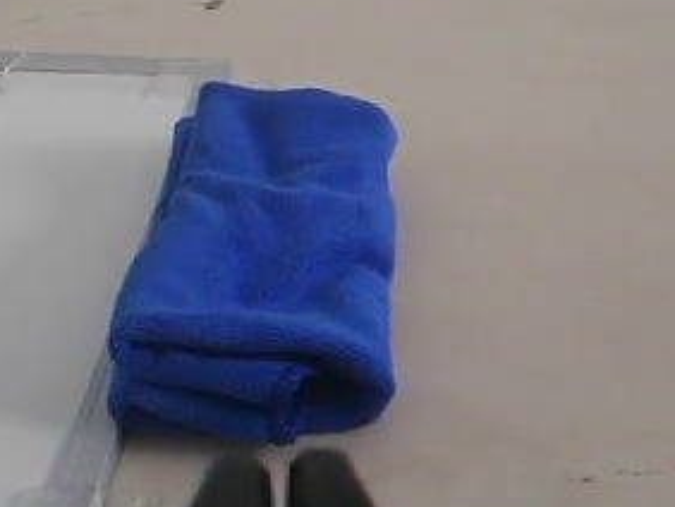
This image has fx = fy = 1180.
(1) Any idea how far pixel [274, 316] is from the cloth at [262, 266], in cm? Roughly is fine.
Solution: About 3 centimeters apart.
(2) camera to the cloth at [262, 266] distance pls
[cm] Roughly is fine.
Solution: I'd say 38 centimeters.
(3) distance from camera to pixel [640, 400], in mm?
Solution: 372 millimeters, roughly.
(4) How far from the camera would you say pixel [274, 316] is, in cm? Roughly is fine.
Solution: I'd estimate 35 centimeters.
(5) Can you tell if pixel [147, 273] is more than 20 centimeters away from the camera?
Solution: Yes
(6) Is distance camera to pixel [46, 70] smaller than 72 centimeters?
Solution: Yes
